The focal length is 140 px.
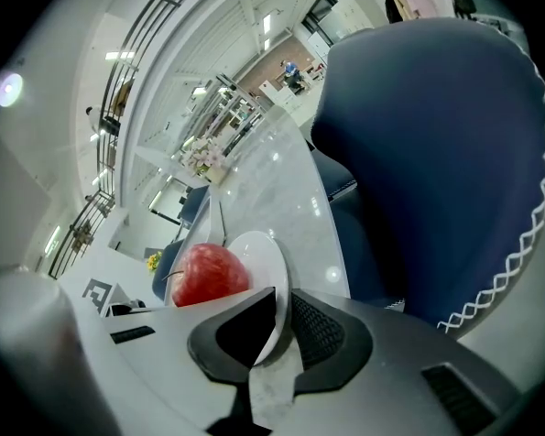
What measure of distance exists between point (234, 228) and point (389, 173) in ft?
0.908

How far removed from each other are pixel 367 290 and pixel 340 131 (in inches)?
13.78

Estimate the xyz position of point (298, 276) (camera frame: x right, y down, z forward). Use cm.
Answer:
(2.2, 5.1, 11.3)

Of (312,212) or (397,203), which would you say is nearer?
(312,212)

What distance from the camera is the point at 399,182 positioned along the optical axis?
0.150 metres

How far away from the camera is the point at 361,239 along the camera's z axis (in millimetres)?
322

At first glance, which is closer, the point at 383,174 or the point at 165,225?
the point at 383,174

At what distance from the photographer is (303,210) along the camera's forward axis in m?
0.144

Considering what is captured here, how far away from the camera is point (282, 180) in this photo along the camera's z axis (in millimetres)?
202

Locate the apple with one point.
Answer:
(207,272)

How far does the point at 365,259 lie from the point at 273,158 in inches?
12.51

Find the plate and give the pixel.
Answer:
(261, 255)

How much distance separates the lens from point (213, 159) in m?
0.499

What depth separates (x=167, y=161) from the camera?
244.1cm

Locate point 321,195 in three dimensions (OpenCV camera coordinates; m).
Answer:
(0.050, -0.023, 0.134)

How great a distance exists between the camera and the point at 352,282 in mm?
286

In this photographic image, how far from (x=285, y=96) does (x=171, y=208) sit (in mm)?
6370

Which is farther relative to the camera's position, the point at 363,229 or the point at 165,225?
the point at 165,225

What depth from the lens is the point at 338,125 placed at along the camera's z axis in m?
0.218
